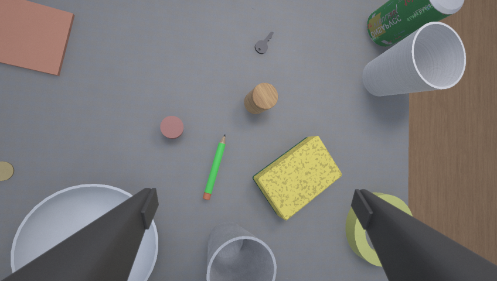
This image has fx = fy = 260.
Operator: In the image from the wrist camera, what shift lines the gripper up on pixel 208,58? Use a full sentence.
Robot: Getting the TCP in line with pixel 208,58 takes 6 centimetres left and 2 centimetres up.
Operator: In the image from the wrist camera, what shift lines the gripper up on the bowl at 71,218? Use a full sentence.
Robot: Getting the TCP in line with the bowl at 71,218 takes 22 centimetres left and 15 centimetres down.
Operator: In the image from the wrist camera, what shift lines the gripper up on the cup at 238,256? Use a full sentence.
Robot: Getting the TCP in line with the cup at 238,256 takes 2 centimetres left and 23 centimetres down.
Operator: In the image from the wrist camera, what shift lines the gripper up on the key at 263,44? Use a full sentence.
Robot: Getting the TCP in line with the key at 263,44 takes 3 centimetres right and 3 centimetres up.
